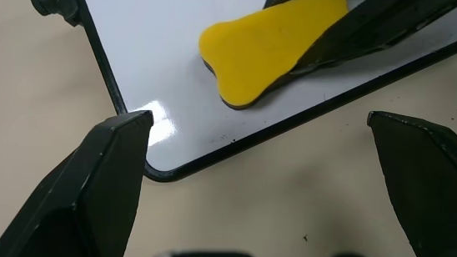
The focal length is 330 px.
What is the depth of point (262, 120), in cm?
14.6
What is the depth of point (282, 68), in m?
0.135
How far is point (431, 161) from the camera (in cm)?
7.5
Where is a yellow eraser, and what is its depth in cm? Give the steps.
Pixel: (248, 51)
Edge pixels: (214, 73), (347, 9)
Size in the image = sqrt((347 - 214)^2 + (73 - 9)^2) = 148 px
True size ≈ 6.3 cm
Depth = focal length * true size / size in the image = 330 * 6.3 / 148 = 14.0 cm
